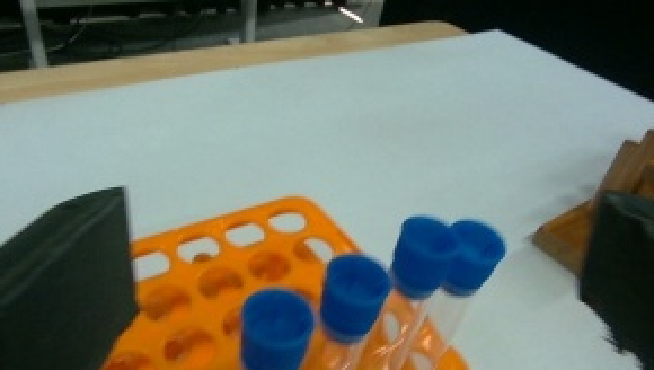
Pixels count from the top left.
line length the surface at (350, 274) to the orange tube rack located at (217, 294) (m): 0.095
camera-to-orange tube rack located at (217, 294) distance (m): 0.199
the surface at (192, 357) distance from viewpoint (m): 0.174
